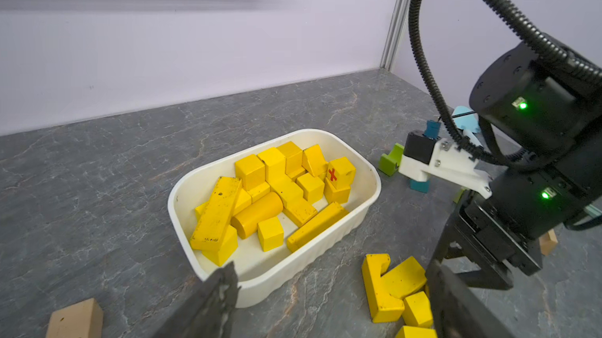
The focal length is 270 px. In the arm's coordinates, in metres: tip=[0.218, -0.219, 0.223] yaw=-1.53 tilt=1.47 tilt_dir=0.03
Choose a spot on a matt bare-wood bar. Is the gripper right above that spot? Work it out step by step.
Matt bare-wood bar: pixel (73, 335)
Going straight down, the gripper lands: below the image
Gap right in the image ≈ -0.181 m
Gap up in the image ≈ 0.046 m
Image right, in the arm's axes = (cos(yaw), sin(yaw)) = (cos(-1.53), sin(-1.53)) = (0.041, -0.999)
Image up, in the arm's axes = (-sin(yaw), cos(yaw)) = (0.999, 0.041)
Move = gap right × image right + gap up × image up = -0.181 × (0.041, -0.999) + 0.046 × (0.999, 0.041) = (0.039, 0.183) m
Target = tip + move = (0.218, -0.219) + (0.039, 0.183) = (0.257, -0.036) m
Length of the move = √(0.039² + 0.183²) = 0.187 m
Lined up (within 0.02 m)? 0.187 ≥ 0.02, so no
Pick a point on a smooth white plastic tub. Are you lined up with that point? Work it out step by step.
Smooth white plastic tub: pixel (310, 255)
Going straight down, the gripper lands: below the image
Gap right in the image ≈ 0.009 m
Gap up in the image ≈ 0.125 m
Image right, in the arm's axes = (cos(yaw), sin(yaw)) = (cos(-1.53), sin(-1.53)) = (0.041, -0.999)
Image up, in the arm's axes = (-sin(yaw), cos(yaw)) = (0.999, 0.041)
Move = gap right × image right + gap up × image up = 0.009 × (0.041, -0.999) + 0.125 × (0.999, 0.041) = (0.125, -0.004) m
Target = tip + move = (0.218, -0.219) + (0.125, -0.004) = (0.343, -0.223) m
Length of the move = √(0.125² + (-0.004)²) = 0.125 m
Lined up (within 0.02 m)? 0.125 ≥ 0.02, so no
